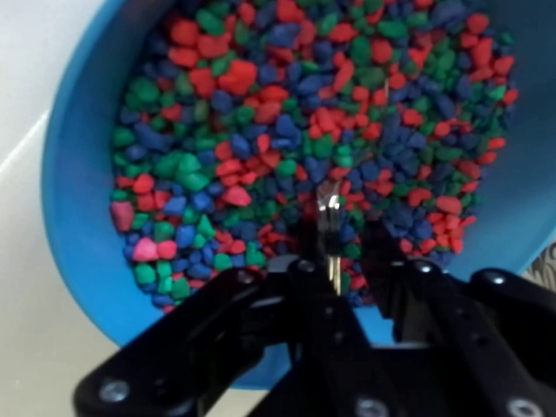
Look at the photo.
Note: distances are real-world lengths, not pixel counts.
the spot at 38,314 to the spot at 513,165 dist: 22.8 cm.
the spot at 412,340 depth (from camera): 11.7 cm.
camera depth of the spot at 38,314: 20.9 cm.
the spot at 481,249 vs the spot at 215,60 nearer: The spot at 215,60.
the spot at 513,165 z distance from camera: 17.1 cm.
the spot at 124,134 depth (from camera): 12.8 cm.
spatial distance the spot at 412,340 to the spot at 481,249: 8.7 cm.
